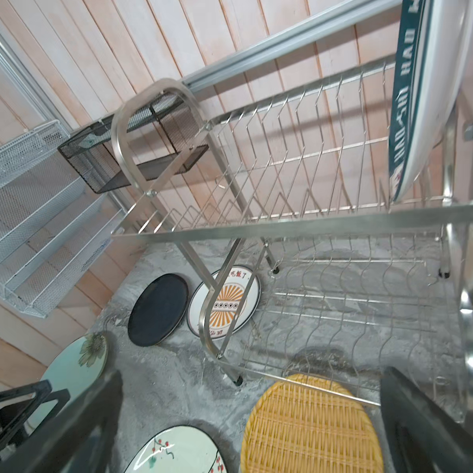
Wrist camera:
**Relative to the yellow woven plate at (309, 431), is the camera's pointing error a rightward one?**
No

**If the photo were mistakenly rotated 180 degrees and then flipped left-to-right, which side of centre would the yellow woven plate at (309, 431) be on, right or left?**
Right

